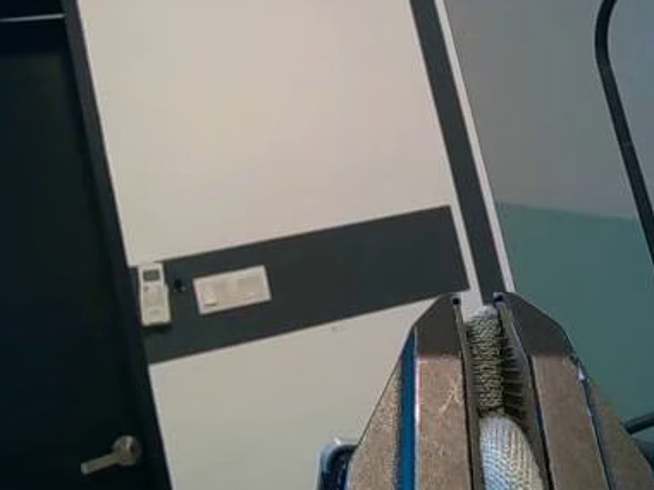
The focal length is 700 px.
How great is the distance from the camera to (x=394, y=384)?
0.083m

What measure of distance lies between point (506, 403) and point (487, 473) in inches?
0.44

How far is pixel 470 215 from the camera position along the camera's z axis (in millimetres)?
1605

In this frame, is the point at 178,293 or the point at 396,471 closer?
the point at 396,471

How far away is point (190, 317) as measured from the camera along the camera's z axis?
4.900ft

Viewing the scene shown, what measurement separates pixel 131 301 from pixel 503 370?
4.783ft

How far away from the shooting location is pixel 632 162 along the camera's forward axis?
0.815 m

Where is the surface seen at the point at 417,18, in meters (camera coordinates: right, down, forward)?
(0.220, -0.552, 1.659)

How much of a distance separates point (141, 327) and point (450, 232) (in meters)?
0.697

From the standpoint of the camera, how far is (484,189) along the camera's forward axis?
161.9cm

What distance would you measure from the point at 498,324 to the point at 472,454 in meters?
0.027

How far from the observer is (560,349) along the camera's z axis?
3.47 inches

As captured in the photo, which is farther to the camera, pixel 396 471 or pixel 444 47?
pixel 444 47

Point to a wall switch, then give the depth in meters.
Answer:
[231,289], 1.510 meters

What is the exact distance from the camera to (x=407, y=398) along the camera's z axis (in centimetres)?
8.0

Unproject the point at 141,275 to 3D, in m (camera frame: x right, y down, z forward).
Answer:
(-0.376, 0.063, 1.489)

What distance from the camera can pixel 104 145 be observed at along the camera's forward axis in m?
1.523
